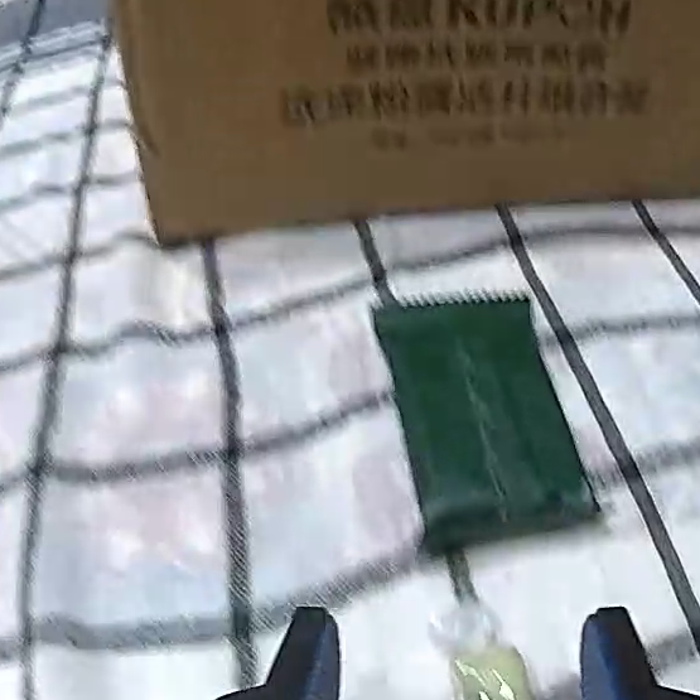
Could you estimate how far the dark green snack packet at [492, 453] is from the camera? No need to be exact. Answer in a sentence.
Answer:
The distance between the lens and the dark green snack packet at [492, 453] is 21 centimeters.
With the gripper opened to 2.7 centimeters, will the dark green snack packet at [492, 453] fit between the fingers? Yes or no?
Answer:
no
